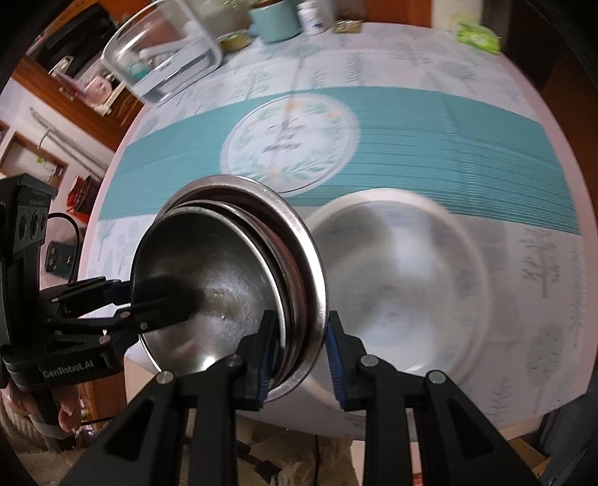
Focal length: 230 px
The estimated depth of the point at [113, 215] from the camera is 0.381 meters.
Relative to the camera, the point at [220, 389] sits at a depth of 0.062 meters.
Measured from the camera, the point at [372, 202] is 0.220 meters away.
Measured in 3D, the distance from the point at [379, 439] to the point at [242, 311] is 0.108 meters.
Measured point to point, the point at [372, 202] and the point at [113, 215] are 0.521 meters apart.
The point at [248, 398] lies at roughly 0.064 meters from the camera.
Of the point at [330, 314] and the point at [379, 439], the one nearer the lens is the point at [379, 439].
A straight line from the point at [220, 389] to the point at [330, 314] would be 0.069 meters long.
